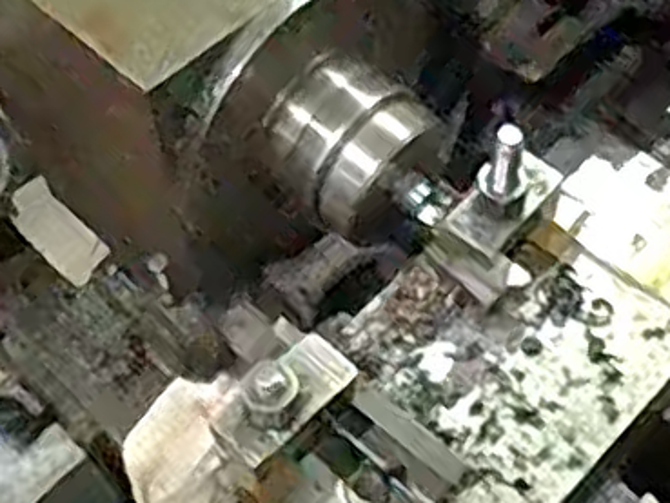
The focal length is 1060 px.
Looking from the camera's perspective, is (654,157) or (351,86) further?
(654,157)

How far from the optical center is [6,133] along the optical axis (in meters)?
0.73

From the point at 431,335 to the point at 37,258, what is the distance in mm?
364

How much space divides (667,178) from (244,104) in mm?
230

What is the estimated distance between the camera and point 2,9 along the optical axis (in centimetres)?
66.6

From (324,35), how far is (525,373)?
0.16 meters

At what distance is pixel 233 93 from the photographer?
1.408 ft

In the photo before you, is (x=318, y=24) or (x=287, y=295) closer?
(x=318, y=24)

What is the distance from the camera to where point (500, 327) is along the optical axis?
0.45m

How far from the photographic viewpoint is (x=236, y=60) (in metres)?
0.42

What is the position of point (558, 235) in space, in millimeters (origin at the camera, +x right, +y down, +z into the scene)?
(96, -7, 465)

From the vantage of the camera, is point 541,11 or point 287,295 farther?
point 541,11

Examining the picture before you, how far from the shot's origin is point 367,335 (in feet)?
1.48

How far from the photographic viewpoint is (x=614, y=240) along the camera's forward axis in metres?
0.53

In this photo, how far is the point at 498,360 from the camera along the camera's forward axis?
1.460 feet

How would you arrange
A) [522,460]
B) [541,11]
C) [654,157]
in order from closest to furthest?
[522,460] → [654,157] → [541,11]

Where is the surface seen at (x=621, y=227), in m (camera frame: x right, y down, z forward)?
(0.142, -0.012, 0.534)

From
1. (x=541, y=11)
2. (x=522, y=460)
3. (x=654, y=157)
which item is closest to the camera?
(x=522, y=460)

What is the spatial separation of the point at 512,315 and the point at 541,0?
0.871 feet

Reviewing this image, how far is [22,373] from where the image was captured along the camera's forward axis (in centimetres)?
70.0

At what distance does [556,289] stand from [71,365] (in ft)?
1.19

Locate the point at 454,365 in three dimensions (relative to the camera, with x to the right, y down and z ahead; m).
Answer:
(0.049, 0.047, 0.444)

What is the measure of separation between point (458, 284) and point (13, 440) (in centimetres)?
37.9
